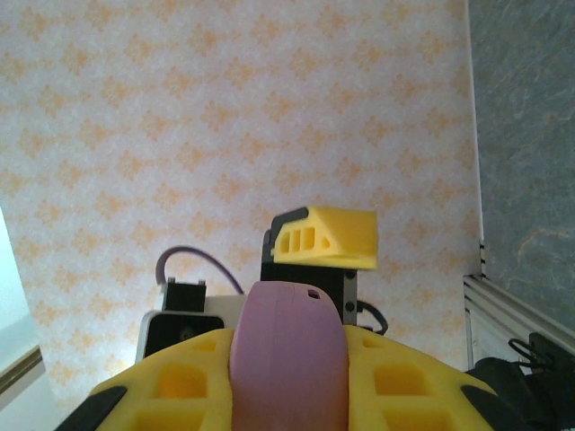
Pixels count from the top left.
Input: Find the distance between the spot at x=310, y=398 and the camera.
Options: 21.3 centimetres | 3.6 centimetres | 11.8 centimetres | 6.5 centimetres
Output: 6.5 centimetres
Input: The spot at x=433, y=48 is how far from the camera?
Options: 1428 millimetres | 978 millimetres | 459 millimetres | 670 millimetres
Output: 670 millimetres
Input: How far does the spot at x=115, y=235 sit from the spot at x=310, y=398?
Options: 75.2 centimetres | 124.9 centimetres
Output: 75.2 centimetres
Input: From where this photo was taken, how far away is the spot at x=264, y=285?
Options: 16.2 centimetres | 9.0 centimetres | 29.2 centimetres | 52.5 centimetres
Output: 9.0 centimetres
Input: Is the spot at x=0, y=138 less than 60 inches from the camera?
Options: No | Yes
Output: Yes
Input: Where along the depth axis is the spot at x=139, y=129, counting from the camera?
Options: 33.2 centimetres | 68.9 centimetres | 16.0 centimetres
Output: 68.9 centimetres
